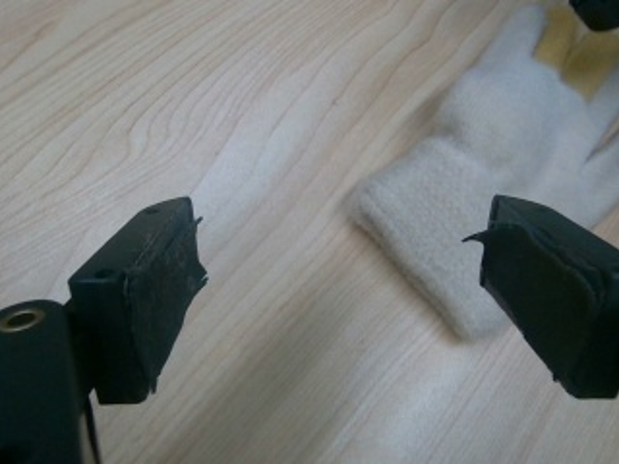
Along the viewing direction, how far away is pixel (267, 76)?
Around 201 mm.
Which has the larger depth value, pixel (395, 374) or pixel (310, 84)?
Pixel (310, 84).
Find the distance between pixel (202, 358) and pixel (436, 258).
Around 93 mm.
